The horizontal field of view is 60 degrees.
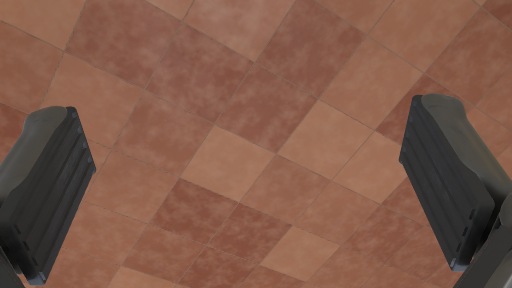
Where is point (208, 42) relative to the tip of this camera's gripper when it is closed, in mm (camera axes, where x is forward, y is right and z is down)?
(1190, -138, -298)

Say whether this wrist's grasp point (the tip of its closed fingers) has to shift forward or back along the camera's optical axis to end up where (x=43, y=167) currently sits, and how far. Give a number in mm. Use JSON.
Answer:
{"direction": "back", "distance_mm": 27}

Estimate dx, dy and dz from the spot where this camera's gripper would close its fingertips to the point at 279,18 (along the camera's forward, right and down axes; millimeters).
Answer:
(1173, 72, -365)

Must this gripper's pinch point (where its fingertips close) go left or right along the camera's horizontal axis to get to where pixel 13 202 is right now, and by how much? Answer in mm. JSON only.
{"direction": "left", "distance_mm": 50}

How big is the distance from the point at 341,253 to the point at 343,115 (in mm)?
673

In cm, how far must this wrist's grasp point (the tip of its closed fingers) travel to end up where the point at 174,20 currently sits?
121.9

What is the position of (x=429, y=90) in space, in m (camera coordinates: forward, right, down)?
(1.496, 0.582, -0.179)

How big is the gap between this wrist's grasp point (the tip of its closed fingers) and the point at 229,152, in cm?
141.4

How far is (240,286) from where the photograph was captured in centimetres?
193.0

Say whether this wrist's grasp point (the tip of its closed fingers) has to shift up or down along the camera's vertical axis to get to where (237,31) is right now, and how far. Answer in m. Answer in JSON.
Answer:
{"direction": "up", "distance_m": 0.328}

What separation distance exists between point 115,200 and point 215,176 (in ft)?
1.219

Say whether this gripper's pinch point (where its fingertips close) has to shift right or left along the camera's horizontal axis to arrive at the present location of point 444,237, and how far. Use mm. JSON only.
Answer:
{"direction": "right", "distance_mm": 50}

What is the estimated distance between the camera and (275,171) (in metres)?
1.612

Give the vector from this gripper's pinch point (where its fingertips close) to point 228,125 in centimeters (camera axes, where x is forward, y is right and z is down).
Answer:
(135.1, -8.9, -5.8)

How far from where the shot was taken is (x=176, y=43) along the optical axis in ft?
4.323

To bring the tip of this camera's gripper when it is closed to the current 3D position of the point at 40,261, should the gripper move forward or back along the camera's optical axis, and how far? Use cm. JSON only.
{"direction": "back", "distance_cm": 2.9}

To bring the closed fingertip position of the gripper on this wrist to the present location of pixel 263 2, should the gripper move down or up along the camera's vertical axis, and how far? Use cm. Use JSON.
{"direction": "up", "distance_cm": 40.2}

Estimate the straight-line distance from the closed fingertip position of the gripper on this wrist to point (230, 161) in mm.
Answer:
1436

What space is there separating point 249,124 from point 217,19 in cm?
36.9

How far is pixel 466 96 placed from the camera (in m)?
1.525
